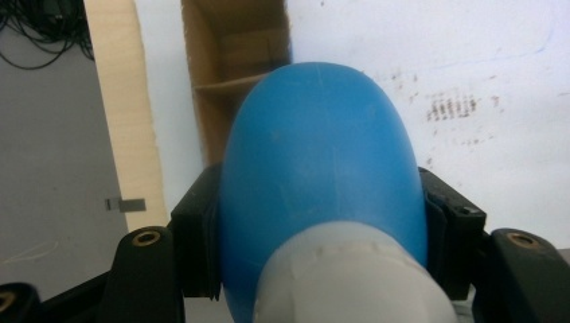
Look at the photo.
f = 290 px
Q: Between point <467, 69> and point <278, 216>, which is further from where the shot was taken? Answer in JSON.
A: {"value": "point <467, 69>"}
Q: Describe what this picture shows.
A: A black gripper holds a rounded blue object with a whitish end, seen close up from above. Behind it are a white, marked surface and a brown box with a divider. Grey floor shows on the left, with some dark cables in the corner.
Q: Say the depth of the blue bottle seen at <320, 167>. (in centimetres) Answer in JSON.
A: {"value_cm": 7.2}
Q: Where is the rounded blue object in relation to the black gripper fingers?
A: It is between the two black gripper fingers.
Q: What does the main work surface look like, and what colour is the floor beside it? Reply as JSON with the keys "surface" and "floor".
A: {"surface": "white with some brownish marks", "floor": "grey"}
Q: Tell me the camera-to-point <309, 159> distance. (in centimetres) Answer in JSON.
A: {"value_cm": 7.3}
